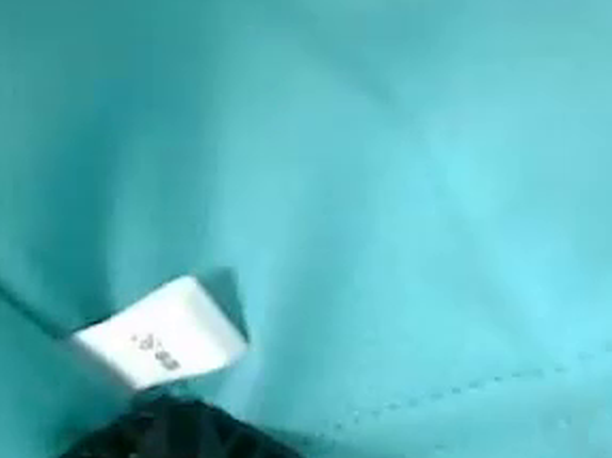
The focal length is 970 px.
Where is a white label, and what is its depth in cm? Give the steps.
Position in the image: (163, 333)
Edge pixels: (115, 369), (220, 311)
Apparent size = √((220 - 115)² + (369 - 311)²) = 120 px
Physical size ≈ 1.6 cm
Depth = focal length · physical size / apparent size = 970 · 1.6 / 120 = 12.9 cm
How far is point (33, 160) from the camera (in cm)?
11.7
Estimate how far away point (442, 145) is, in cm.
11.4
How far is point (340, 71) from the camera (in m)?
0.11
